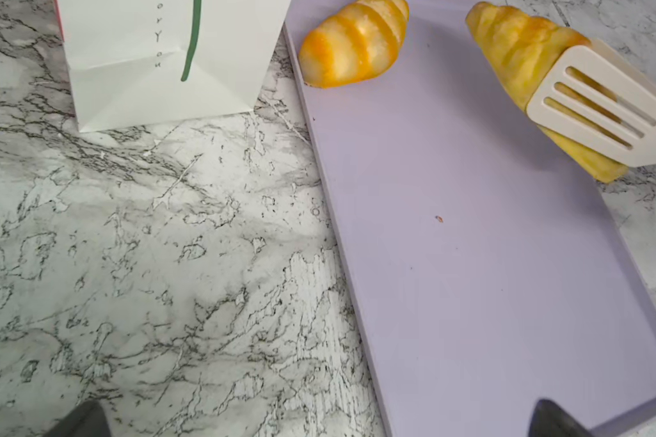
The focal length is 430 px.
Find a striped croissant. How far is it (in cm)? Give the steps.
Pixel: (354, 46)
Edges: (337, 12), (376, 75)
Size in pixels = √((376 - 337)² + (75 - 12)²) = 74 px
True size ≈ 5.4 cm
Depth = focal length × true size / size in pixels = 430 × 5.4 / 74 = 31.4 cm
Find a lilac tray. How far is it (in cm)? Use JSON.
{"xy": [503, 304], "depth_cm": 30.7}
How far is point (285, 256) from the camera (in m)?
0.267
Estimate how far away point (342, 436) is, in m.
0.234
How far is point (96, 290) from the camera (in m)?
0.220
